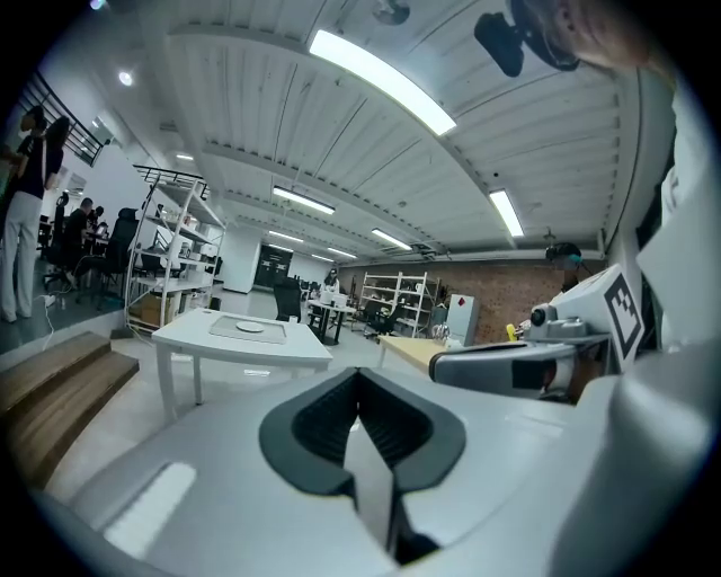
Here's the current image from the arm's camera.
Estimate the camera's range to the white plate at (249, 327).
75.8 centimeters

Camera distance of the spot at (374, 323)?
402.6 centimeters

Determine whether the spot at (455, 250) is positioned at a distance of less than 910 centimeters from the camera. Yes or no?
yes

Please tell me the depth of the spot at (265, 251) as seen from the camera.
498.8 centimeters

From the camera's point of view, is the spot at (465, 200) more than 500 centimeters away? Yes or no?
no

